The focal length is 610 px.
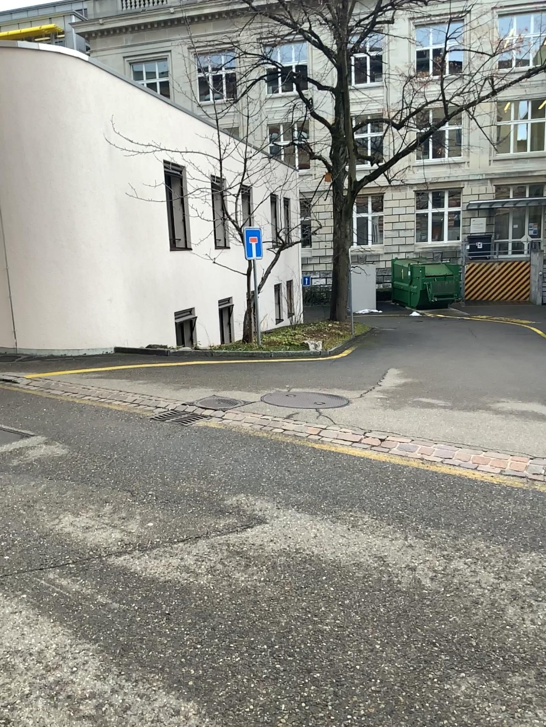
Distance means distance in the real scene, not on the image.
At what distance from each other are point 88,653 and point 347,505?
183 cm

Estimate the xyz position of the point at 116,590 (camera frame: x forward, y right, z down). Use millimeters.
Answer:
(2791, -715, 1085)

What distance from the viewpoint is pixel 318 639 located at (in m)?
2.45

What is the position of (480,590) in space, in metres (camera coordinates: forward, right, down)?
(2.80, 0.97, 1.09)

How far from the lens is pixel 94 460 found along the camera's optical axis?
14.7 ft

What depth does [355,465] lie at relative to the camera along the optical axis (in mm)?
4434

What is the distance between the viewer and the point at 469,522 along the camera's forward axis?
349cm

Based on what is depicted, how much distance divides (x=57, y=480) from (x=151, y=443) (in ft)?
3.18

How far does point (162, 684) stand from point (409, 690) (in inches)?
35.3

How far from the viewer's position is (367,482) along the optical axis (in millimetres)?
4105

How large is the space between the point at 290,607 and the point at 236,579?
34 centimetres

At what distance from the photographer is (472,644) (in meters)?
2.42

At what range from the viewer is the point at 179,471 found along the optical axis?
169 inches

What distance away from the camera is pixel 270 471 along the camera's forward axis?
14.2 ft

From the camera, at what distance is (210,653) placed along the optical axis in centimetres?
236

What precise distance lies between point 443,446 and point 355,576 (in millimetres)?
2165

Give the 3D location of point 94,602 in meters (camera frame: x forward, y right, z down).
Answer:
(2.70, -0.79, 1.10)
